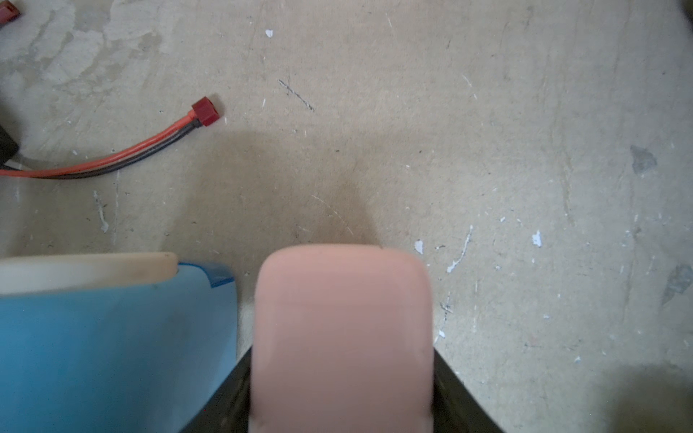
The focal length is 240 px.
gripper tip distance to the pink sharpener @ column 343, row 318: 0.040 metres
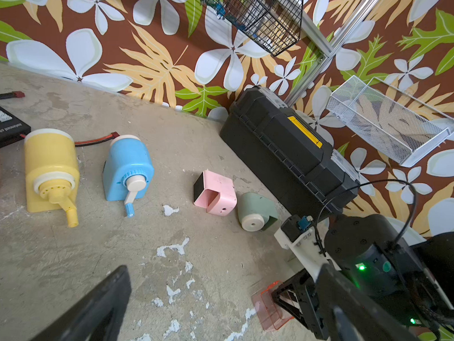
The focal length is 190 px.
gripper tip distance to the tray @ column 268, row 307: 0.312 metres
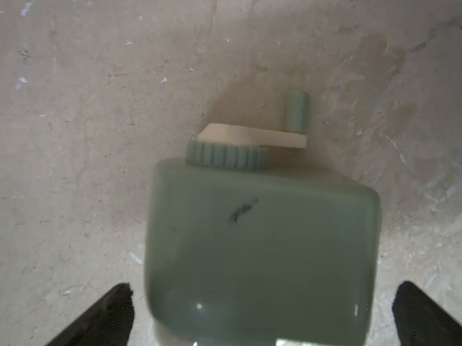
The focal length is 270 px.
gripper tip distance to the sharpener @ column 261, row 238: 0.025 metres
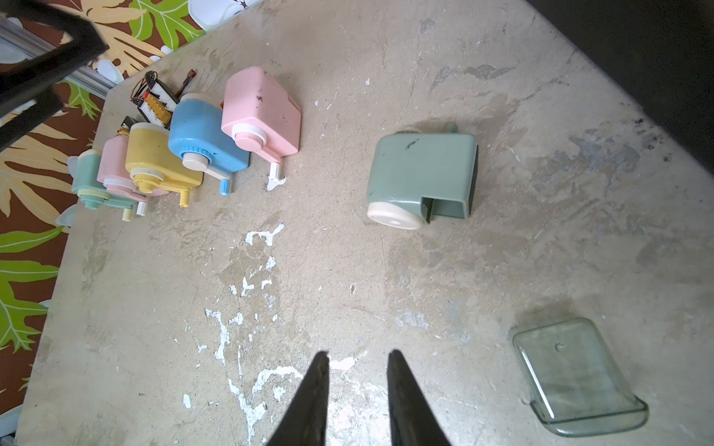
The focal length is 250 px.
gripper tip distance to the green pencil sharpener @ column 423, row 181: 0.130 metres
